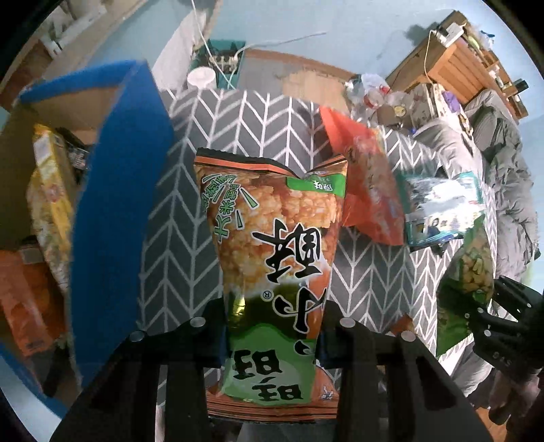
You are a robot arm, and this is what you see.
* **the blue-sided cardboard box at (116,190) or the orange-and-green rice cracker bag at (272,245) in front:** orange-and-green rice cracker bag
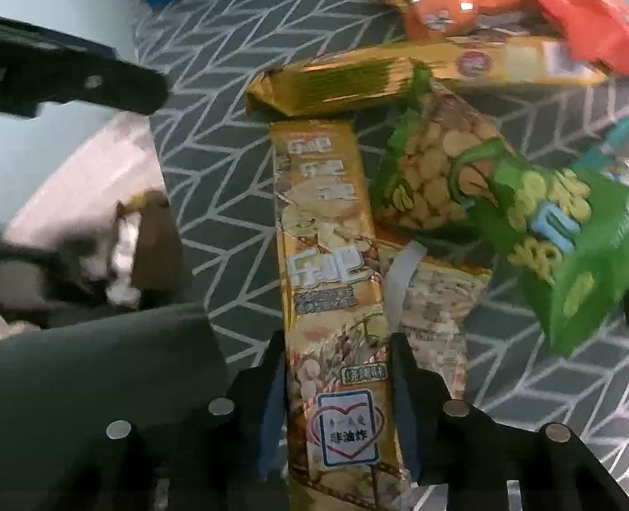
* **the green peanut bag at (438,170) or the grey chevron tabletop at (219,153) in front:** green peanut bag
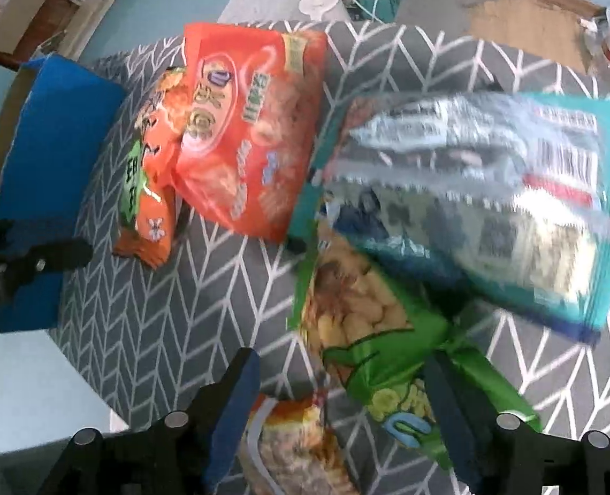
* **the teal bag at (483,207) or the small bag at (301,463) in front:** teal bag
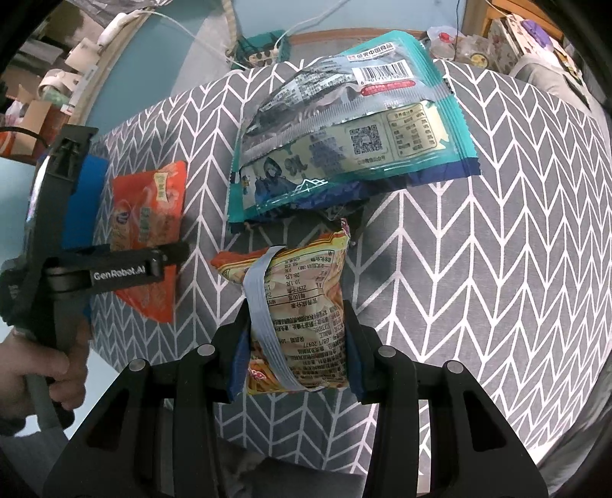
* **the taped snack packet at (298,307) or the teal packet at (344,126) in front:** taped snack packet
